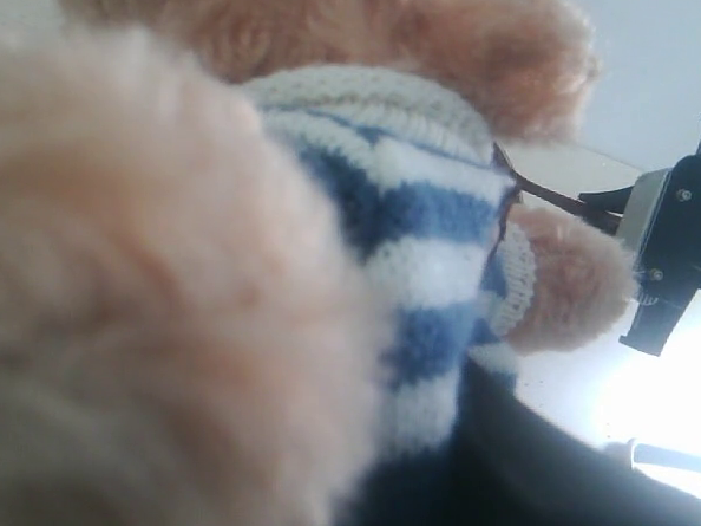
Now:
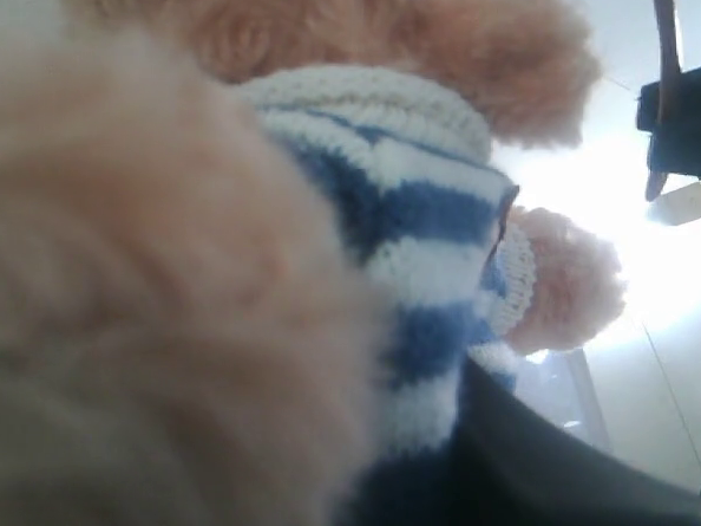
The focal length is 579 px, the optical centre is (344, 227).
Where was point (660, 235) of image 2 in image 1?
out of view
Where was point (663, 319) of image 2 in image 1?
out of view
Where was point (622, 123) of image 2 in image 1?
out of view
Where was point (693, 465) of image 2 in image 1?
out of view
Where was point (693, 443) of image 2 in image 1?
out of view
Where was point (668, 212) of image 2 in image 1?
out of view
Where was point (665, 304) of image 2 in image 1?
out of view
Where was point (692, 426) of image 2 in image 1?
out of view
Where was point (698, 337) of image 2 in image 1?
out of view
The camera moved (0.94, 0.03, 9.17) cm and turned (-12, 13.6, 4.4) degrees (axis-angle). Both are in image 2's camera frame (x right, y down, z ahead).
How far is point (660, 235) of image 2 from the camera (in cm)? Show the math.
Same point in image 1: out of view, so can't triangulate
Estimated depth ≈ 109.4 cm
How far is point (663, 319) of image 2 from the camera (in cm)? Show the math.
Same point in image 1: out of view, so can't triangulate
Estimated depth ≈ 89.4 cm
